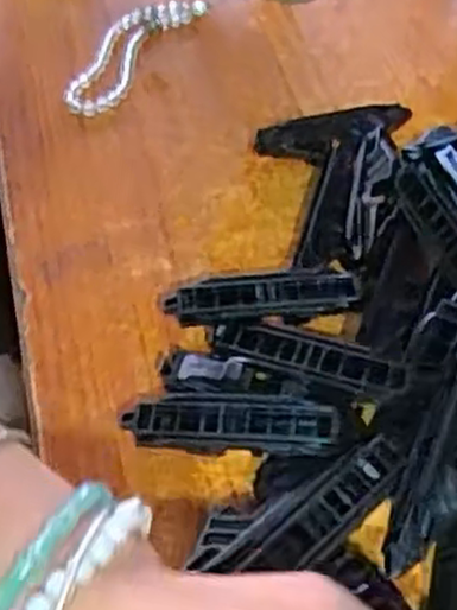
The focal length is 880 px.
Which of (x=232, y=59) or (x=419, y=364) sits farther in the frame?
(x=232, y=59)

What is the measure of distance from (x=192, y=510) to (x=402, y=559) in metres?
0.08

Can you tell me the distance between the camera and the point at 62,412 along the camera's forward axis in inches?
13.74

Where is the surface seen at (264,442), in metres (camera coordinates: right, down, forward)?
(0.012, 0.048, 0.331)

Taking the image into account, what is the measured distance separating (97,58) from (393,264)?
0.19m

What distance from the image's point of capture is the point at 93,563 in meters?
0.26

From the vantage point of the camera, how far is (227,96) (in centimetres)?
44.6

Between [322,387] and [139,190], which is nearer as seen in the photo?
[322,387]

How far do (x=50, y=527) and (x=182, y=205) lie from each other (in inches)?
7.35

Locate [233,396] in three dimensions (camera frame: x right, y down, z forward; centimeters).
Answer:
(0.1, 3.3, 34.0)

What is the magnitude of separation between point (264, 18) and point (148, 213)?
0.16 meters

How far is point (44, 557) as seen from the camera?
0.26m

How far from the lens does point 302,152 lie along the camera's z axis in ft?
1.40

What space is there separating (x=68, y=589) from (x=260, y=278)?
0.15 meters

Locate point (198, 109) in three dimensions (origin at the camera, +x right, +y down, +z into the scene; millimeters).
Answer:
(-15, -100, 442)

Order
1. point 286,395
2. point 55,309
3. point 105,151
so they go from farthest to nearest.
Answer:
point 105,151 → point 55,309 → point 286,395

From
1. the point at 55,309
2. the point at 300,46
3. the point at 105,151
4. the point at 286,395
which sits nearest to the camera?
the point at 286,395

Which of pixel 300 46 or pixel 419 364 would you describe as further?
pixel 300 46

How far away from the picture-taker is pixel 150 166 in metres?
0.42

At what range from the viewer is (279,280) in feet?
1.20

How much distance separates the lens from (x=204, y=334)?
14.72 inches

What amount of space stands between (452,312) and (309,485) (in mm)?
88

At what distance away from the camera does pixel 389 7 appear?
1.686 ft
